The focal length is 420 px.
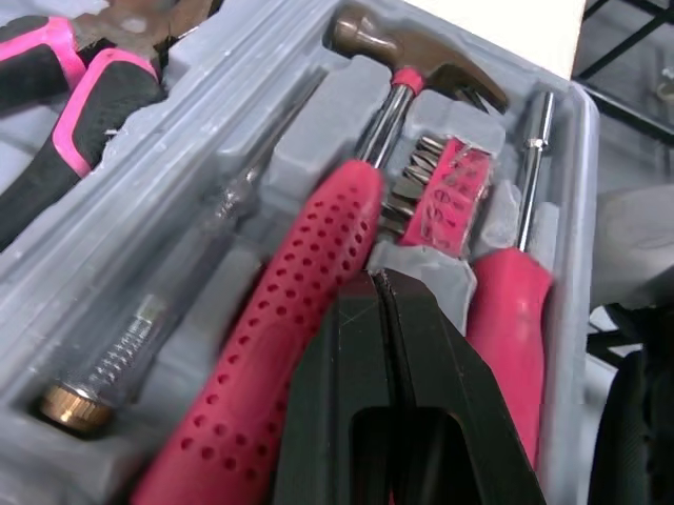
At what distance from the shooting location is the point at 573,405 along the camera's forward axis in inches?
4.11

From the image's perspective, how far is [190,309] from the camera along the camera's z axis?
0.097 meters

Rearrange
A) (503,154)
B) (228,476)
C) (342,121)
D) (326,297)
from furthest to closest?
(503,154) > (342,121) > (326,297) > (228,476)

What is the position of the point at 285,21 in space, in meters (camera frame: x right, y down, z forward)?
(-0.021, -0.085, 0.154)

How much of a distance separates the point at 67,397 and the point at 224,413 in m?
0.032

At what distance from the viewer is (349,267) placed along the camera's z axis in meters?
0.109

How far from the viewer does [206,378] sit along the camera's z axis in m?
0.093

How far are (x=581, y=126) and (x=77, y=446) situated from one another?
0.639 ft

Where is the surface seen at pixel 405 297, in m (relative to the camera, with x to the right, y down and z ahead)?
(0.012, 0.009, 0.077)

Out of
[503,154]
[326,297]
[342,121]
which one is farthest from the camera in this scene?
[503,154]

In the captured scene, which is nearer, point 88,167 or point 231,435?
point 231,435

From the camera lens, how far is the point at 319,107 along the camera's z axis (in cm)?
13.5

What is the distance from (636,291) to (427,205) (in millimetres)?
229

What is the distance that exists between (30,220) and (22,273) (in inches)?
0.57

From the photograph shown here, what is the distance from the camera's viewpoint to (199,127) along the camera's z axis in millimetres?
120

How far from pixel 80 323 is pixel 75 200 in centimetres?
3.1

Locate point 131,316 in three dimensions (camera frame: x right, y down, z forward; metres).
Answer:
(-0.048, 0.015, 0.094)

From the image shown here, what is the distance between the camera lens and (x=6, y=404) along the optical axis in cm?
7.9

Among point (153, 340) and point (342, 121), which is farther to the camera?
point (342, 121)

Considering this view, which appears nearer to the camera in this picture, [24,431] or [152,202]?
[24,431]

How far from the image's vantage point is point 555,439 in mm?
99

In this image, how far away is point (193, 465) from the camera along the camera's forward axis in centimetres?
7.7

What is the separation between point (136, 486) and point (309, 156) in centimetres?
9.1
